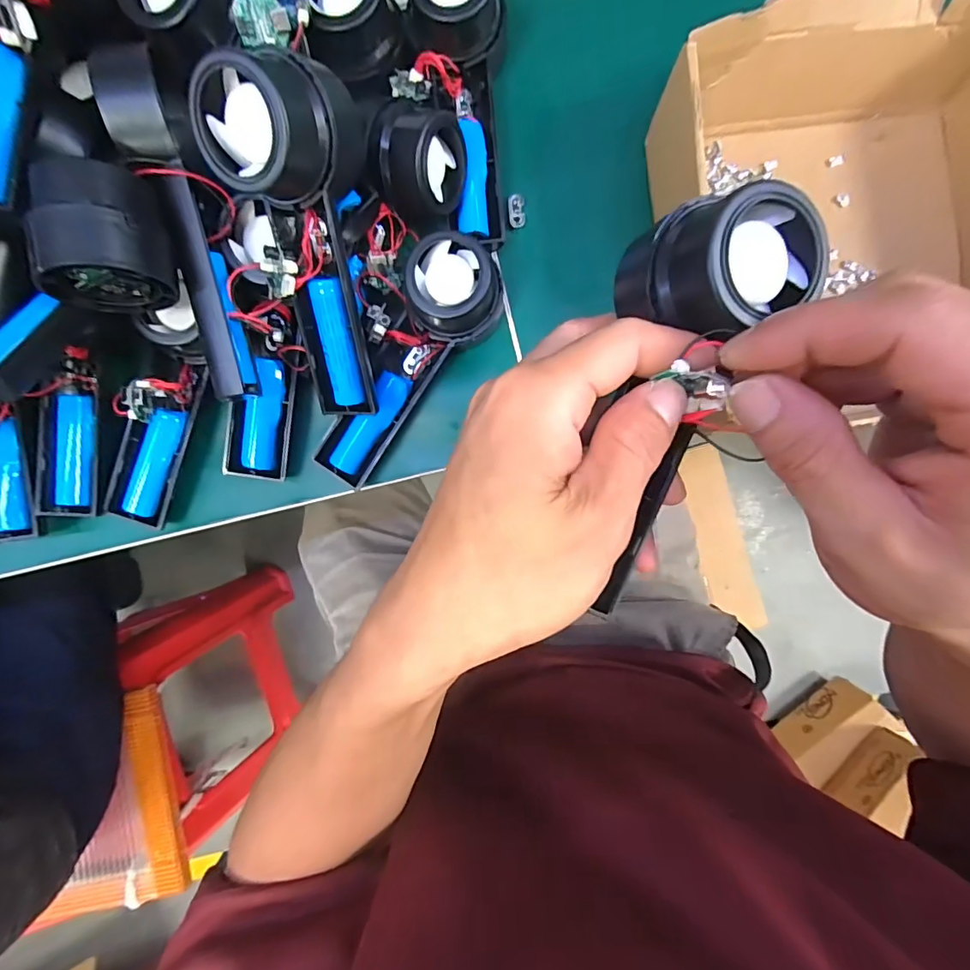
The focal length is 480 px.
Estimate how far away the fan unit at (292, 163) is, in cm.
24.1
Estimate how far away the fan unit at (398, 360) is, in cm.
29.2
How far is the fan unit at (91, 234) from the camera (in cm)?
22.3
